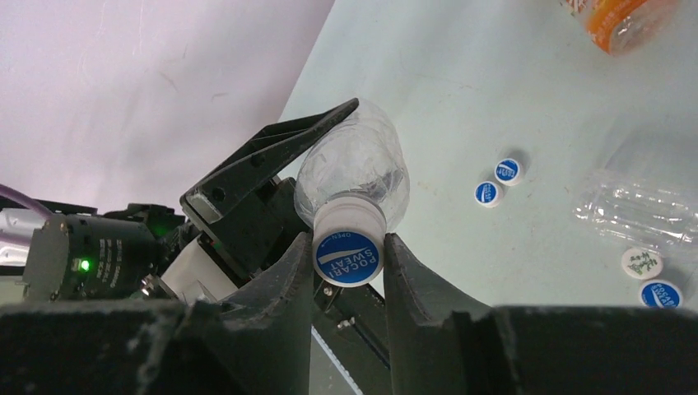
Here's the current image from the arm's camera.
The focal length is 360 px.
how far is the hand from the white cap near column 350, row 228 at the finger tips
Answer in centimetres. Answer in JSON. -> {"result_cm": 2.1}
